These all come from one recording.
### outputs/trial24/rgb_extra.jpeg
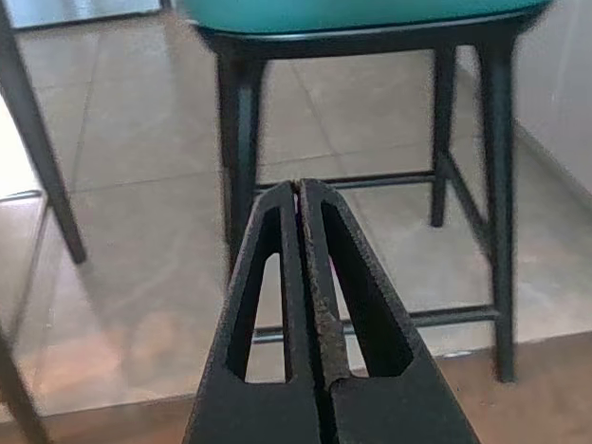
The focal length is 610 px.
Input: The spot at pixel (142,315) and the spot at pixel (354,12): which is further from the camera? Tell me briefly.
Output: The spot at pixel (142,315) is more distant.
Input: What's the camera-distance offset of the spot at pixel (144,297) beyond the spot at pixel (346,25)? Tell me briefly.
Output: by 500mm
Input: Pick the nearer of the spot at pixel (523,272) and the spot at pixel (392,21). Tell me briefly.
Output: the spot at pixel (392,21)
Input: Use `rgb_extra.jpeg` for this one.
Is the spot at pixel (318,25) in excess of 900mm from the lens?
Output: no
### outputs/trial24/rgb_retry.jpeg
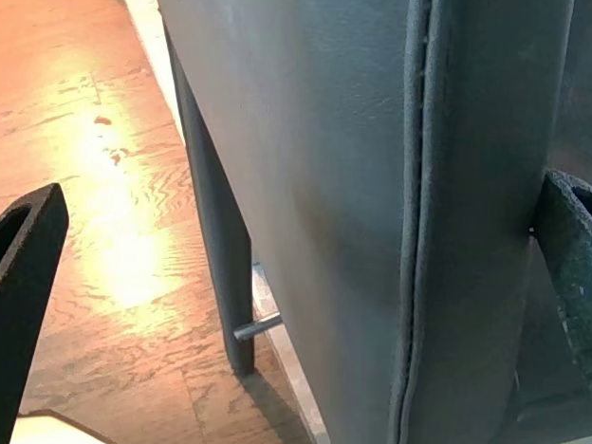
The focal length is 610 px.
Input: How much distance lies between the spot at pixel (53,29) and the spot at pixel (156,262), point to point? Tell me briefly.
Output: It comes to 798mm.
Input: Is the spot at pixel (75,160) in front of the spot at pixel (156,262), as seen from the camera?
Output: no
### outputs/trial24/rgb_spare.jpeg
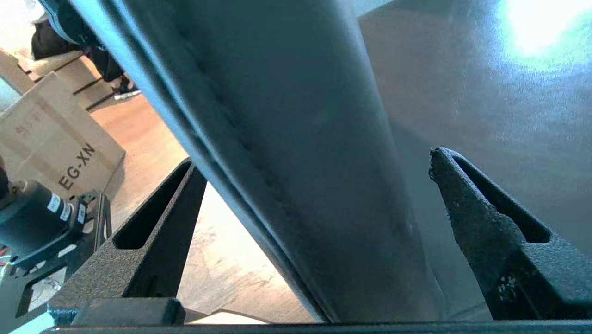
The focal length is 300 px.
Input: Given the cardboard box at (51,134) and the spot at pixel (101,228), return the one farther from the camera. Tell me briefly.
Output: Looks like the cardboard box at (51,134).
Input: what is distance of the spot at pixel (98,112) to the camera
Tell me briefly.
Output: Roughly 2084mm from the viewpoint.
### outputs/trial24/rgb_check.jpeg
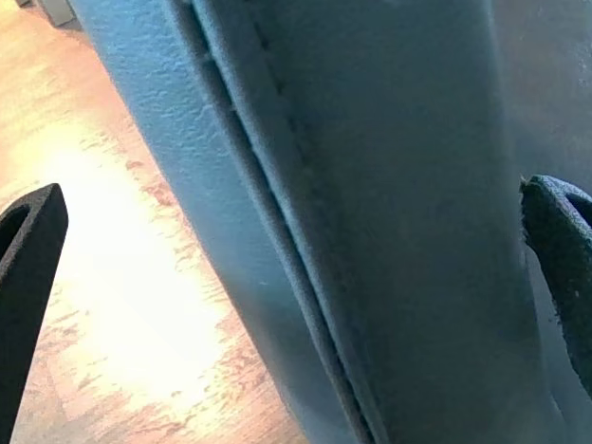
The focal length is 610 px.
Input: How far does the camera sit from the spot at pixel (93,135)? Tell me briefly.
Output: Maybe 1314mm.
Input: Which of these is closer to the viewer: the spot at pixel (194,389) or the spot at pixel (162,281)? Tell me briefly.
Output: The spot at pixel (194,389) sits closer.
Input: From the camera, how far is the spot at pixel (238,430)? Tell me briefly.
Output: I'd say 768mm.
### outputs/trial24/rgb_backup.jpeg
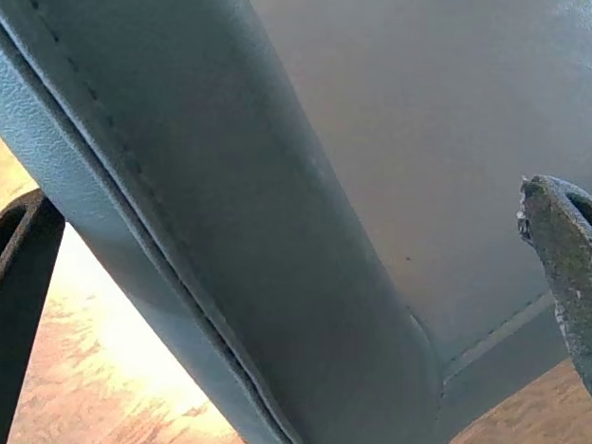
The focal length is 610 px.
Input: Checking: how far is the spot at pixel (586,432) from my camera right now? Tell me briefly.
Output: It's roughly 675mm from the lens.
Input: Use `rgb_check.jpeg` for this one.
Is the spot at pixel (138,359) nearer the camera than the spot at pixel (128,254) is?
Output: yes
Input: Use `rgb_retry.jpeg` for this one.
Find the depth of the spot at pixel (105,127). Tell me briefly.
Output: 1171mm from the camera.
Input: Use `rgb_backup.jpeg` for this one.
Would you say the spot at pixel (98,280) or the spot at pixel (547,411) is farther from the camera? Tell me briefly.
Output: The spot at pixel (98,280), by depth.
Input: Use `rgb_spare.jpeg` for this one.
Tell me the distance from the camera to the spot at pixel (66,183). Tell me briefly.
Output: It's roughly 1167mm from the lens.
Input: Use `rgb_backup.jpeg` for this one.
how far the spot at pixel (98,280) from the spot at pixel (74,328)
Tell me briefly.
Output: The distance is about 100mm.
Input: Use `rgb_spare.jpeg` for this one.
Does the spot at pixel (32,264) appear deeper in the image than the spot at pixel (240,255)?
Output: no
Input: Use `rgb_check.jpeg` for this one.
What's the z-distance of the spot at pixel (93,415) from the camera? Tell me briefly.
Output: It's roughly 846mm from the lens.
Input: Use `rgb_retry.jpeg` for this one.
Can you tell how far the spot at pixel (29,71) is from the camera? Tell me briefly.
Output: The depth is 1315mm.
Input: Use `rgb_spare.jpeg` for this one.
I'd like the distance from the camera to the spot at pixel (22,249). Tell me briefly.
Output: About 399mm.
